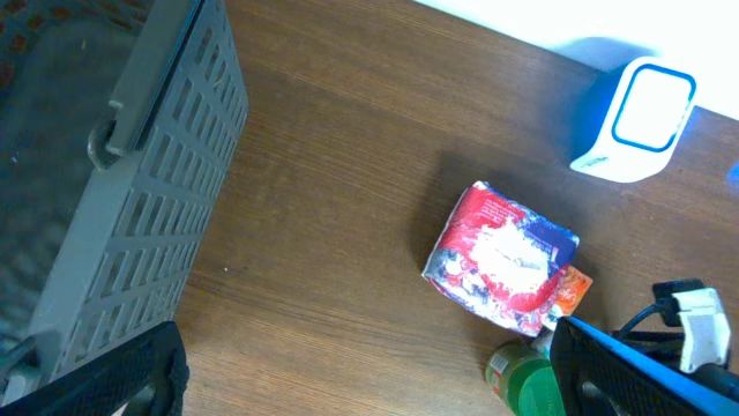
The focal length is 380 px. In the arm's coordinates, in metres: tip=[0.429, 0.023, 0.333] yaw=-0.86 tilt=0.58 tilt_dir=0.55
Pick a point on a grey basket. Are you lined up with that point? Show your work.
Grey basket: pixel (104, 224)
Where the gripper would land: (340, 271)
Gap right in the picture: about -0.110 m
Gap up in the picture: about 0.034 m
Picture right, in the arm's axes = (cos(yaw), sin(yaw)) = (cos(-0.86), sin(-0.86)) = (0.652, -0.758)
Picture up, in the arm's axes = (-sin(yaw), cos(yaw)) = (0.758, 0.652)
Move = gap right * picture right + gap up * picture up = -0.110 * (0.652, -0.758) + 0.034 * (0.758, 0.652) = (-0.046, 0.106) m
New position = tip + move = (0.429, 0.023) + (-0.046, 0.106) = (0.383, 0.129) m
Distance to move = sqrt((-0.046)^2 + 0.106^2) = 0.116 m
Lined up (within 0.02 m)? 0.116 >= 0.02, so no
